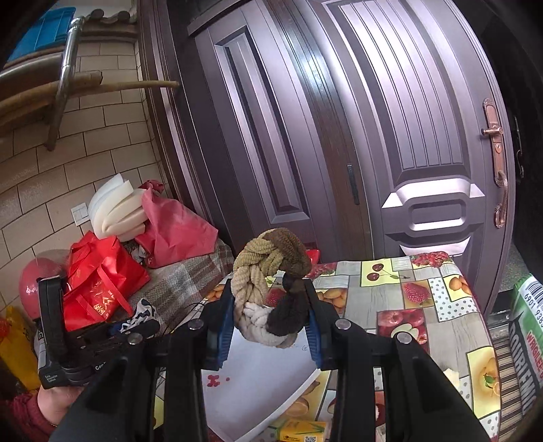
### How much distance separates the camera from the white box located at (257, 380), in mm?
The white box located at (257, 380) sits about 355mm away.

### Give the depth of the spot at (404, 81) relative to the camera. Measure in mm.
Depth: 521mm.

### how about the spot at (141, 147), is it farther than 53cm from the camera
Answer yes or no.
Yes.

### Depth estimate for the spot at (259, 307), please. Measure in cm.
Its depth is about 9.3cm.

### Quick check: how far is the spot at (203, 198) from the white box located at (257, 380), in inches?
My estimate is 32.1in.

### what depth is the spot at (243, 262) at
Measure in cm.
Roughly 10.1cm from the viewpoint.

